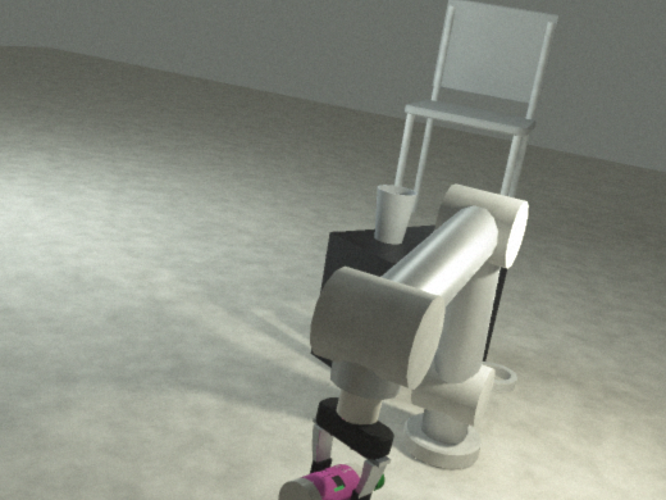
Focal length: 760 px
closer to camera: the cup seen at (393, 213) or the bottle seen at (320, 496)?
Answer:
The bottle
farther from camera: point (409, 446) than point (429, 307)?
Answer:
Yes
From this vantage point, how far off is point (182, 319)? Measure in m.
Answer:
1.76 m
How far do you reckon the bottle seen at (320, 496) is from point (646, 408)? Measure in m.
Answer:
1.10 m
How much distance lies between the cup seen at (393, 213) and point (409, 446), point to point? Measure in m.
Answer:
0.48 m
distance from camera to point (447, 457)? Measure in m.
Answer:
1.31 m
